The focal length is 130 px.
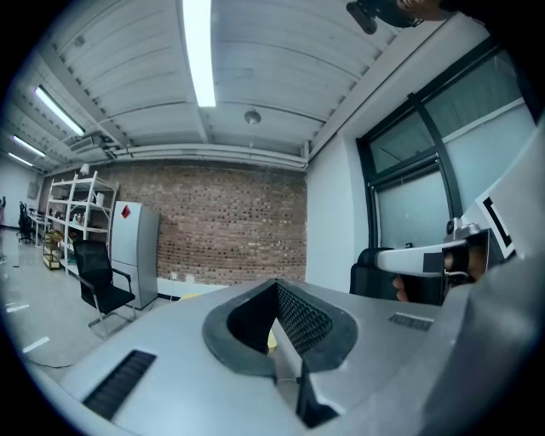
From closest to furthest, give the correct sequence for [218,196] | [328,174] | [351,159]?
[351,159] < [328,174] < [218,196]

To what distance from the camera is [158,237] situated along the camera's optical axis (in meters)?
1.686

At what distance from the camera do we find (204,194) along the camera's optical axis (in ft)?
6.473

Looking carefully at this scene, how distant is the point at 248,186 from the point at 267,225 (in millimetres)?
745

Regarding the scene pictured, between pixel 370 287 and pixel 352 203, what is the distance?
2.840 feet

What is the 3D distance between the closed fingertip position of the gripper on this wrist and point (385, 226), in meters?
1.607

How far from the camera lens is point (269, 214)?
2.193 m

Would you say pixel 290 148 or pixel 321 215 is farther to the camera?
pixel 290 148

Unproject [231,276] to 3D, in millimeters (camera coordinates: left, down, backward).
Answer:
(692, 961, -1902)

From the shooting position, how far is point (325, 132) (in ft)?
5.268

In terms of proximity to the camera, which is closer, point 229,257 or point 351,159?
point 351,159

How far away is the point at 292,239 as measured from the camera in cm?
222.6

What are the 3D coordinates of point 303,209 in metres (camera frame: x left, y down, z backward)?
(-0.545, -0.127, -2.356)

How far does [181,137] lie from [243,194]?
1.562 m

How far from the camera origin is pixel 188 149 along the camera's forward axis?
67.07 inches

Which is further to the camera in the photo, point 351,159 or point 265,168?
point 265,168

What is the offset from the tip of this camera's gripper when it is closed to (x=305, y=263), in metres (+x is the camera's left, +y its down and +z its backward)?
(-0.553, 0.798, -2.109)

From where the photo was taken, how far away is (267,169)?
7.552 ft

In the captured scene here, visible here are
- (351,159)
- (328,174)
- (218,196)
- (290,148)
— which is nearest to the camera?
(351,159)

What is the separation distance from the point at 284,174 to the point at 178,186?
1.928 metres

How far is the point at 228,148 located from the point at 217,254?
5.404 ft

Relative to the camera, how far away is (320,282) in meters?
1.706

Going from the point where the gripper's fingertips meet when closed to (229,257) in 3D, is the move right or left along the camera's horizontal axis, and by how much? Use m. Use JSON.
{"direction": "left", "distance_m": 0.723}

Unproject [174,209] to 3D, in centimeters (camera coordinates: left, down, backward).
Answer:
(163.9, -11.2, -181.6)

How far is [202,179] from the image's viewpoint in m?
1.992

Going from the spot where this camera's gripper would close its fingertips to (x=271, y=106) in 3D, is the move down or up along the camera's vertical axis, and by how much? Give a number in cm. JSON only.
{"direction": "up", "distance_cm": 150.1}

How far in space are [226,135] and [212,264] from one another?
215.4cm
